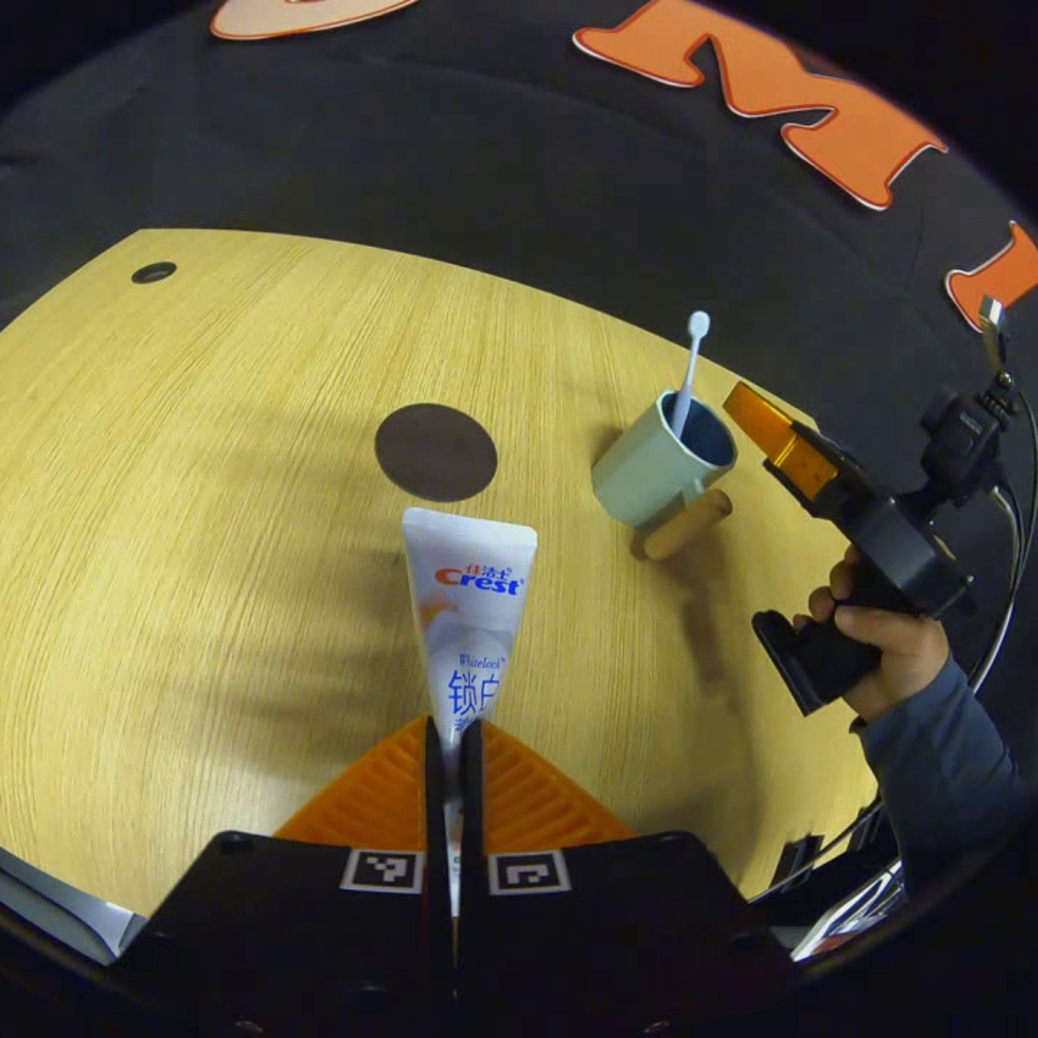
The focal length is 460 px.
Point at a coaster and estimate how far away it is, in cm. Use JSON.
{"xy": [434, 454], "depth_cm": 32.3}
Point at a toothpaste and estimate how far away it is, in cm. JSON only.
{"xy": [466, 619], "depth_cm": 14.5}
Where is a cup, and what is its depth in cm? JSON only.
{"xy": [662, 463], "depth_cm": 29.0}
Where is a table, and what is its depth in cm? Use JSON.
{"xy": [107, 578], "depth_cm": 21.0}
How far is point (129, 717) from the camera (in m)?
0.18
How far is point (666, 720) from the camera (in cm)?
26.6
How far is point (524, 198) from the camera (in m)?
0.35
